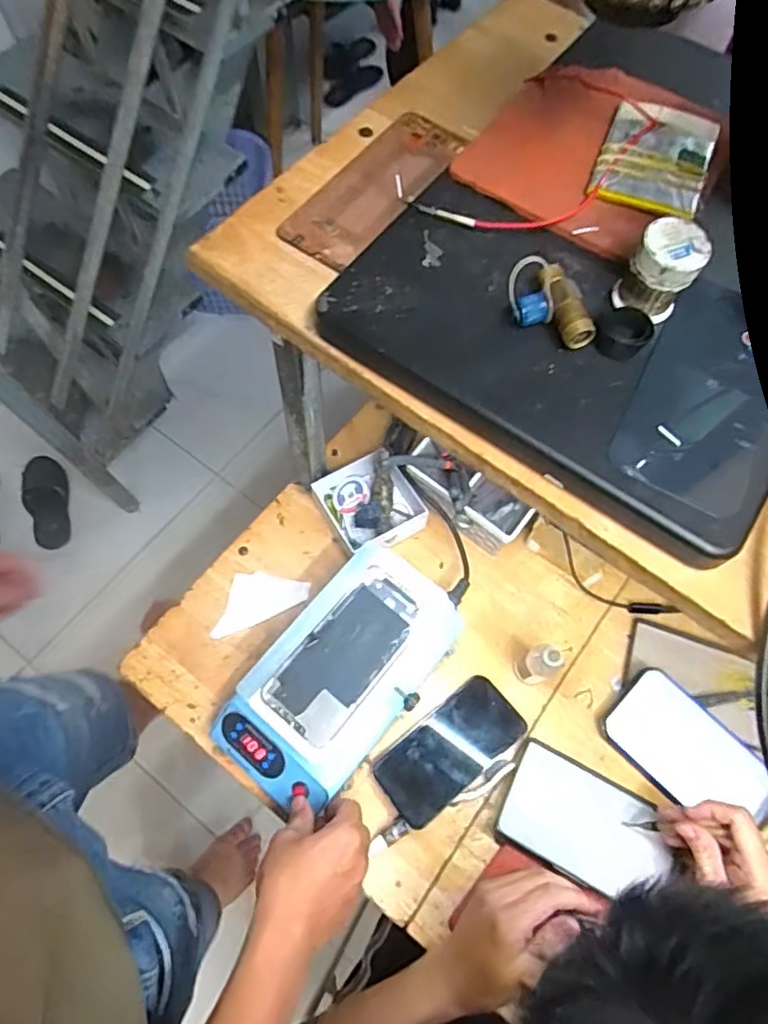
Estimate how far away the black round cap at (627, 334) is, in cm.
32.3
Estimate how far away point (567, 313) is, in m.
0.314
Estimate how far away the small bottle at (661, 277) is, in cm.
31.8
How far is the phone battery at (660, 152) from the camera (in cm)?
36.9
